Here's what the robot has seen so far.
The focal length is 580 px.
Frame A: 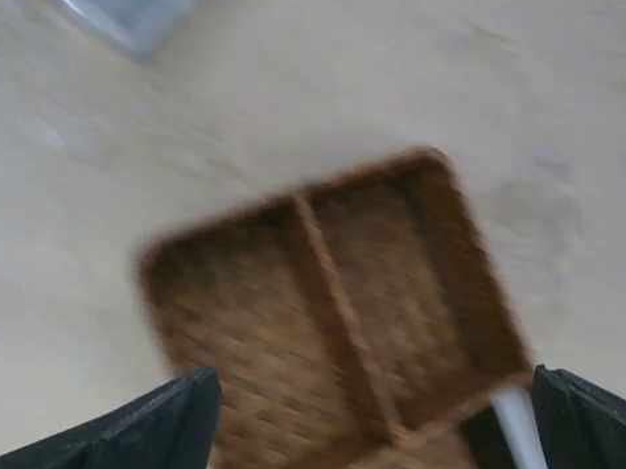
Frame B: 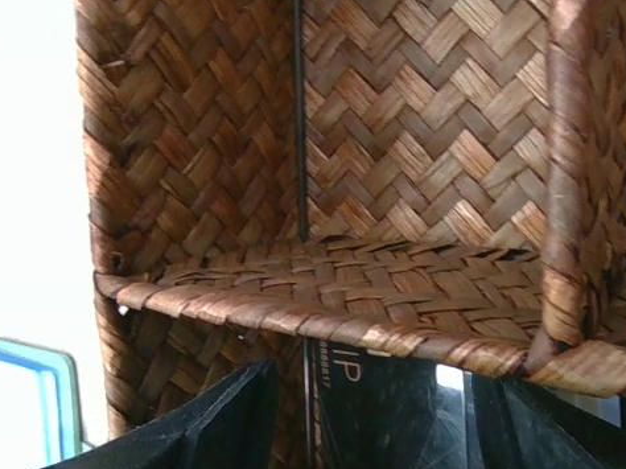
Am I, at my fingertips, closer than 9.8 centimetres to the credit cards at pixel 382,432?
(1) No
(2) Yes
2
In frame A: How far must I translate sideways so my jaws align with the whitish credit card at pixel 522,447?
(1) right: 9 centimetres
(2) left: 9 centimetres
1
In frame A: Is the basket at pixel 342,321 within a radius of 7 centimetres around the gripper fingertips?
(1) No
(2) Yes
1
